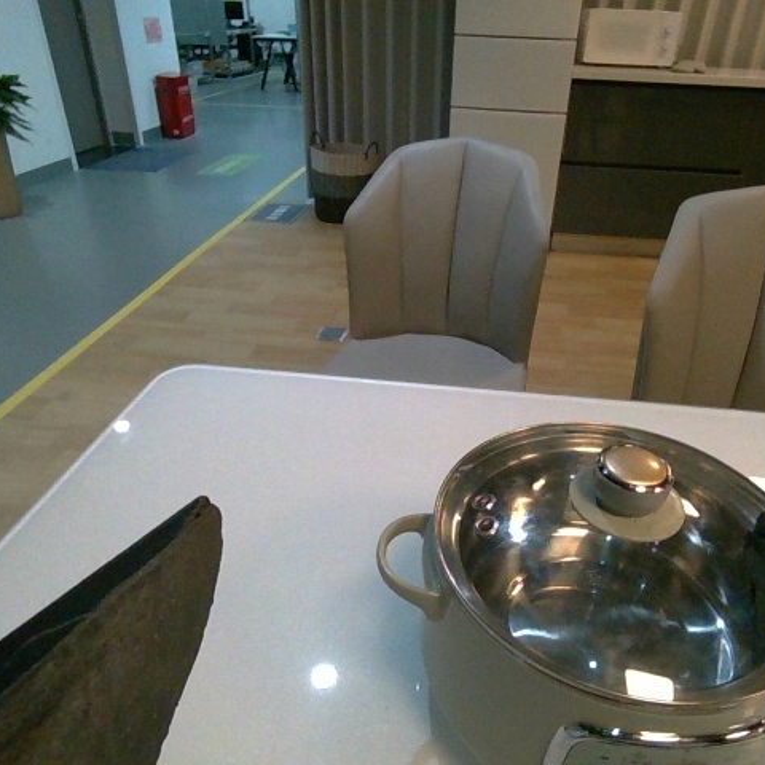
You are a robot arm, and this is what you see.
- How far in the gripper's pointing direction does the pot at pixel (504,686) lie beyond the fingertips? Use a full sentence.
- The fingertips would draw level with the pot at pixel (504,686) after a forward move of 13.7 cm.
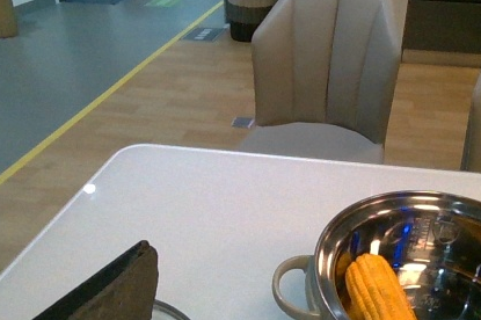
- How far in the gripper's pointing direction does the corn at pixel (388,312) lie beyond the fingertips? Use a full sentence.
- The fingertips would draw level with the corn at pixel (388,312) after a forward move of 20.3 cm.
